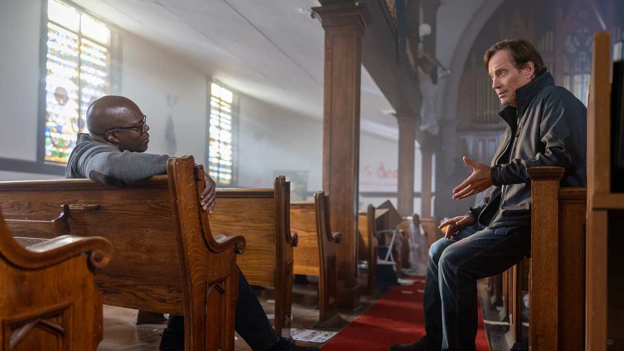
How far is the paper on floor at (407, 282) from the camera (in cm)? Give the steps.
Endpoints: (397, 279), (415, 281)
Real size ~ 17.5 cm
Size in the image = sqrt((415 - 397)**2 + (281 - 279)**2) = 18 px
Focal length ~ 520 px
Depth = focal length * real size / size in the image = 520 * 17.5 / 18 = 505.6 cm
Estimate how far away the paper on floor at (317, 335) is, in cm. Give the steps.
Endpoints: (290, 331), (335, 334)
Real size ~ 23.7 cm
Size in the image = sqrt((335 - 290)**2 + (334 - 331)**2) = 45 px
Depth = focal length * real size / size in the image = 520 * 23.7 / 45 = 273.9 cm
